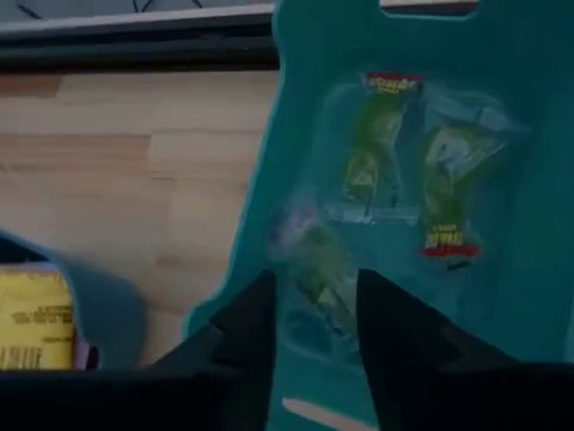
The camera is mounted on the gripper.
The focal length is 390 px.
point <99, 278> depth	170 millimeters
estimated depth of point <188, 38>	202 millimeters
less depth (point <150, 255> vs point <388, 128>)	point <388, 128>
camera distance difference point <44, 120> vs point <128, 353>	65 millimeters
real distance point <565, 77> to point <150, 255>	188 millimeters
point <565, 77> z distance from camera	130 millimeters
